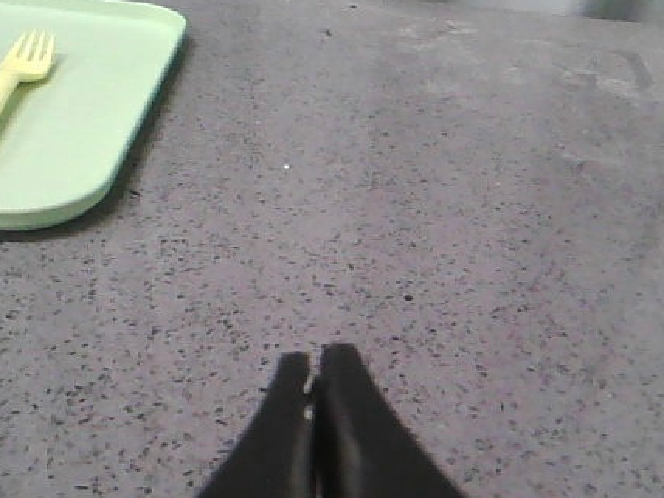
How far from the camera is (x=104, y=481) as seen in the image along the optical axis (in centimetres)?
19.7

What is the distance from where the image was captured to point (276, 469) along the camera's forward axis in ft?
0.265

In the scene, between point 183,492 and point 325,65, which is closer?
point 183,492

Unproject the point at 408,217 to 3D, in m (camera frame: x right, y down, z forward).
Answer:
(0.033, -0.013, 0.323)

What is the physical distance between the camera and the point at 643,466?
22.2 cm

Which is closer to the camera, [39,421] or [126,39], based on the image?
[39,421]

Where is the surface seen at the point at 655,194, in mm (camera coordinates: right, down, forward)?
(154, -26, 366)

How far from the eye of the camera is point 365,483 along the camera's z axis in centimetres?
7.7

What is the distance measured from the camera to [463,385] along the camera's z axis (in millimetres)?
240

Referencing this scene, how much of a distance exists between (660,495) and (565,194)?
0.171 metres

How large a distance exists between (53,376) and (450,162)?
21.8 centimetres

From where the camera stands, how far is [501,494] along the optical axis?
0.680 ft

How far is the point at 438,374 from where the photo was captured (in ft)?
0.797

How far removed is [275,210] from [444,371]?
0.353ft

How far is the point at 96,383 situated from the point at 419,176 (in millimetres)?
186

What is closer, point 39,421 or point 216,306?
point 39,421

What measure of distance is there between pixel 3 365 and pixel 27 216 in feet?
0.217

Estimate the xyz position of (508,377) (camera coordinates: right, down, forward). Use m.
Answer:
(0.056, 0.041, 0.245)

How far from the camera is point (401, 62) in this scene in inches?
19.19

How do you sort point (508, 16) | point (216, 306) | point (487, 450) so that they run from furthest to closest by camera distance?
point (508, 16) → point (216, 306) → point (487, 450)

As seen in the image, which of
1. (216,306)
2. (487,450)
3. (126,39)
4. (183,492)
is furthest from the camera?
(126,39)

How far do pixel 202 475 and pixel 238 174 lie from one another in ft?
0.540

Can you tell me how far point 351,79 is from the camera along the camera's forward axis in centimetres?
45.4
